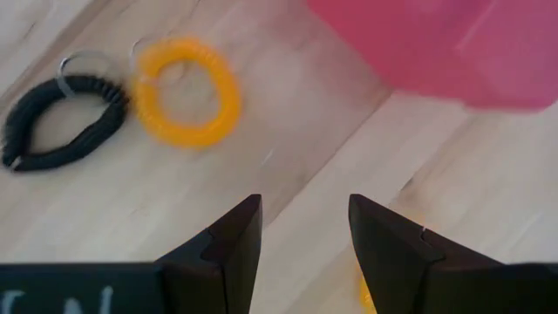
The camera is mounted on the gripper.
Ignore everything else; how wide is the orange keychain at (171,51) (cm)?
roughly 5 cm

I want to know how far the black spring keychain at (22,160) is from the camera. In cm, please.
Somewhere near 13 cm.

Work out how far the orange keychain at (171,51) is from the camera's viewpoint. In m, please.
It's about 0.14 m away.

